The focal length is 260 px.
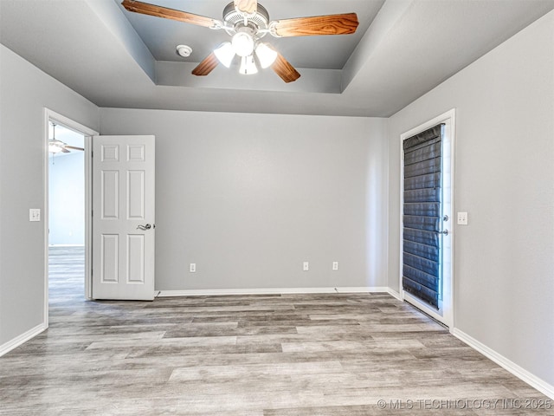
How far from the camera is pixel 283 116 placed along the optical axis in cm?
376

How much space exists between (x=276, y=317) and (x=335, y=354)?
2.91 feet

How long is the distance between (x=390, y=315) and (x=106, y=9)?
381 centimetres

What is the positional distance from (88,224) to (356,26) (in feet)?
12.1

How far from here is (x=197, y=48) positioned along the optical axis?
9.00ft

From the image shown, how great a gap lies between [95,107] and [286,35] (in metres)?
3.05

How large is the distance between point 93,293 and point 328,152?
12.1 feet

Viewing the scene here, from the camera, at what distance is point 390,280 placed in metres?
3.78

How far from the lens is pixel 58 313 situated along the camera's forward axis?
3.03 metres

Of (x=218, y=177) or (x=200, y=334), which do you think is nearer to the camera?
(x=200, y=334)

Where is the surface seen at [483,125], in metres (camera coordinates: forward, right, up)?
(2.26, 1.76, 0.71)

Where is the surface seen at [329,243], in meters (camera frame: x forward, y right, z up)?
(3.82, 0.75, -0.52)

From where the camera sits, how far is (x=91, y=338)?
8.13 ft

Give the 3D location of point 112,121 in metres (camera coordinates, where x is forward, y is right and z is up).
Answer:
(3.62, -2.25, 1.18)

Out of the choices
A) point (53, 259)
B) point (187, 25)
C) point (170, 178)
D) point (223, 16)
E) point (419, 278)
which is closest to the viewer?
point (223, 16)

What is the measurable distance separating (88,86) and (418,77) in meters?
3.48

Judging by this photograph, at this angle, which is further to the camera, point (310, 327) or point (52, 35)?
point (310, 327)

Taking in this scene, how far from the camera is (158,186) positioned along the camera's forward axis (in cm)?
365

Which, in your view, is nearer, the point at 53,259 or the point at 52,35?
the point at 52,35

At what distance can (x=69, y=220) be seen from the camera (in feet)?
26.9

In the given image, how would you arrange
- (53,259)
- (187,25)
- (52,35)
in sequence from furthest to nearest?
(53,259) → (187,25) → (52,35)

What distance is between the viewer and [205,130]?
3691 millimetres

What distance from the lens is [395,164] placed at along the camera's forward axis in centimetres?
368
